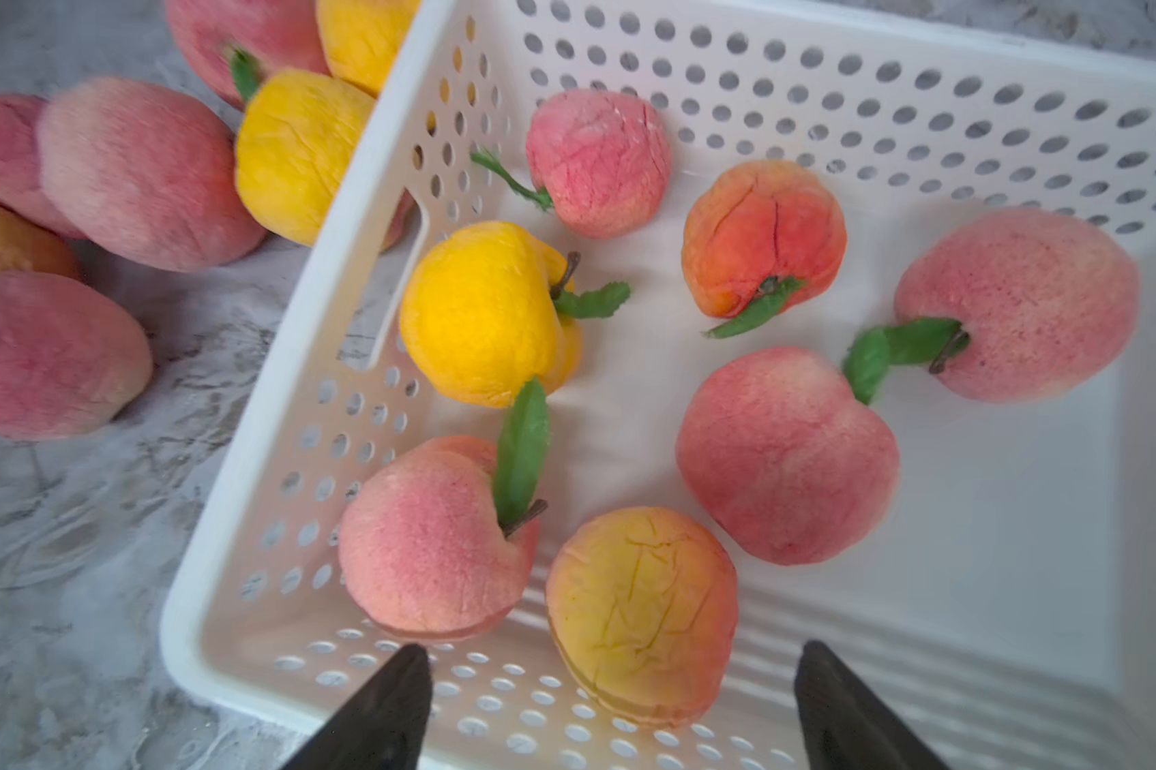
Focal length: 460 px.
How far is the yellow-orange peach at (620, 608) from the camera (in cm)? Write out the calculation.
True span ≈ 6.3 cm
Edge pixels: (545, 590), (734, 637)
Span in the image = √((734 - 545)² + (637 - 590)²) = 195 px
Distance = focal length × true span / span in the image = 460 × 6.3 / 195 = 14.9 cm
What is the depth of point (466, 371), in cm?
16.4
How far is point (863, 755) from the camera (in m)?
0.071
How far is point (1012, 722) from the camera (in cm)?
18.6
